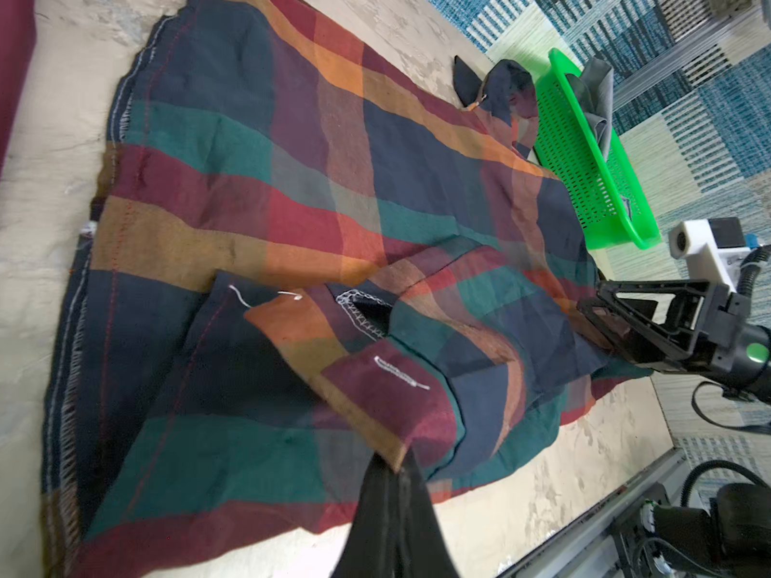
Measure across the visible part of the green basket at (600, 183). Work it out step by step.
Real size ≈ 31.3 cm
Edge pixels: (539, 79), (630, 241)
Apparent size = sqrt((630 - 539)^2 + (241 - 79)^2) = 186 px
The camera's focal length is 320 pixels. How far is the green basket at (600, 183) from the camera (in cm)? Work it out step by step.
Distance = focal length * real size / apparent size = 320 * 31.3 / 186 = 53.8 cm
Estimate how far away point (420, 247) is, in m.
0.299
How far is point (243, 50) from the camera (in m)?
0.226
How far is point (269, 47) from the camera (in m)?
0.243
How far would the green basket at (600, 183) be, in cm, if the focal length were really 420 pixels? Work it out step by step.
Distance = focal length * real size / apparent size = 420 * 31.3 / 186 = 70.7 cm
